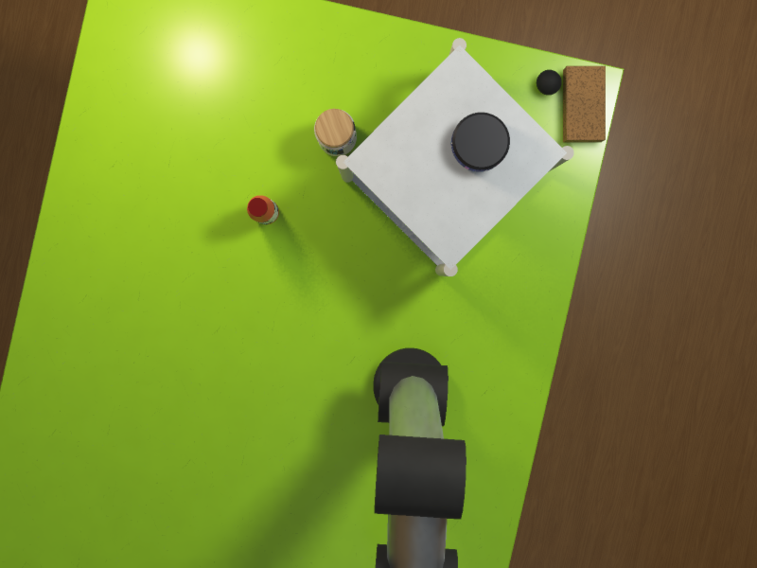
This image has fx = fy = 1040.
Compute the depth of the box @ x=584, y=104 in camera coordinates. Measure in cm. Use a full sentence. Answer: The box @ x=584, y=104 is at a depth of 176 centimetres.
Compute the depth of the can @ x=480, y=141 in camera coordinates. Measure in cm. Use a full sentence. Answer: The can @ x=480, y=141 is at a depth of 152 centimetres.
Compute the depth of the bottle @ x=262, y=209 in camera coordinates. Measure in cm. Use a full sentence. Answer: The bottle @ x=262, y=209 is at a depth of 166 centimetres.
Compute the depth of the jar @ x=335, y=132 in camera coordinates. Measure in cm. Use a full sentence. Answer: The jar @ x=335, y=132 is at a depth of 167 centimetres.
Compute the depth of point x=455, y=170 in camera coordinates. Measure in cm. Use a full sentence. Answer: Point x=455, y=170 is at a depth of 156 centimetres.
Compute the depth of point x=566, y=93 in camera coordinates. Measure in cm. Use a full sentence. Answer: Point x=566, y=93 is at a depth of 176 centimetres.
